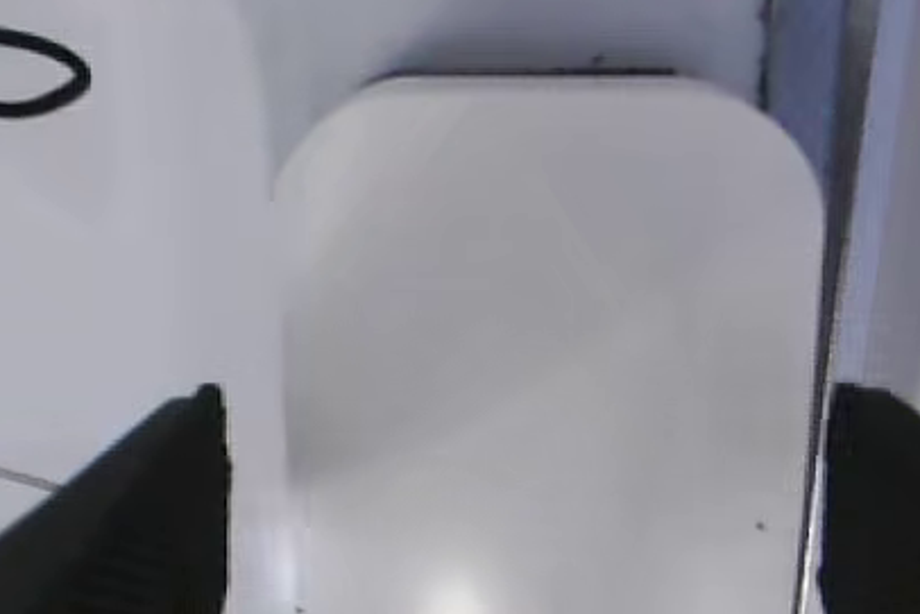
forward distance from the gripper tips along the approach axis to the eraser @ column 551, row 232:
1 centimetre.
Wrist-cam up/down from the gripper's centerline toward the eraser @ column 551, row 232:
Up.
